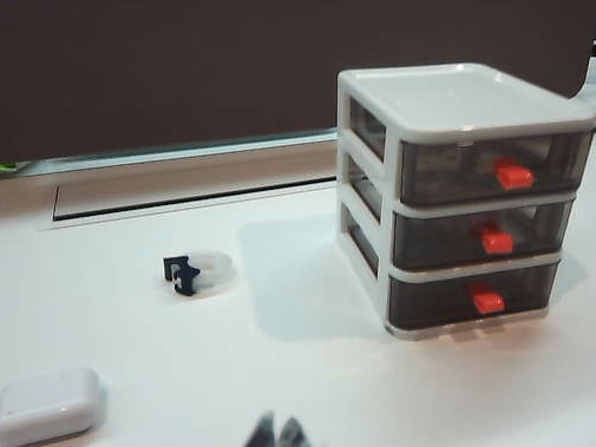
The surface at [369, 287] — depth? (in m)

~0.423 meters

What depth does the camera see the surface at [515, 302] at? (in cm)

~39.1 centimeters

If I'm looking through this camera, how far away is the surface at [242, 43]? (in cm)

~64.6 centimeters

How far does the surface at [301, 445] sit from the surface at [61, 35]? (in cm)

~49.8 centimeters

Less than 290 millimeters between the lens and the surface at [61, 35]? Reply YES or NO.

NO

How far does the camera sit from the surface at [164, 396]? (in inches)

~13.4 inches

